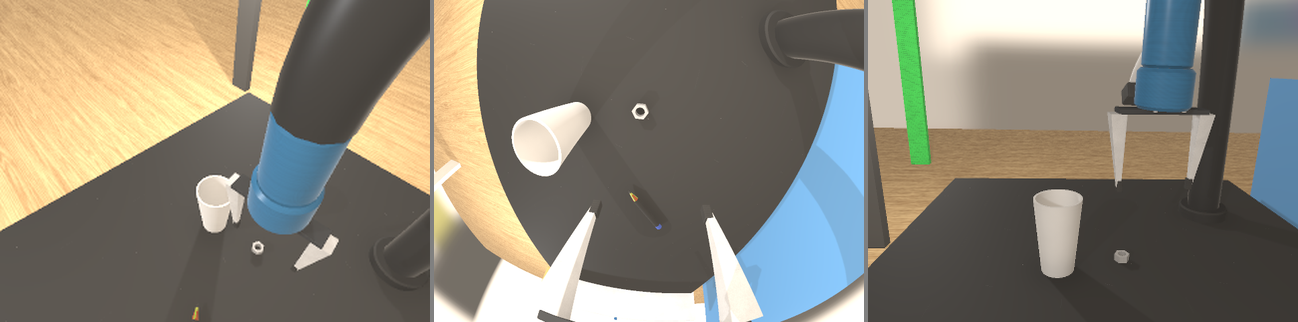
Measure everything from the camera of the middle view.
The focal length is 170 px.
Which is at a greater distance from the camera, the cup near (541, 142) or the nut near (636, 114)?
The nut is the farther one.
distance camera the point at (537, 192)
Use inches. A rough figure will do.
The camera is 13 in from the point at (537, 192).
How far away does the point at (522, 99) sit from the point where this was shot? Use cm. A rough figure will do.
About 21 cm.
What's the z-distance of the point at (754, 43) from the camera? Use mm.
158 mm.
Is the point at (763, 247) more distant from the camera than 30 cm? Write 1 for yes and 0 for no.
1
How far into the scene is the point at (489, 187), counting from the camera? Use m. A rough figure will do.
That's 1.30 m.
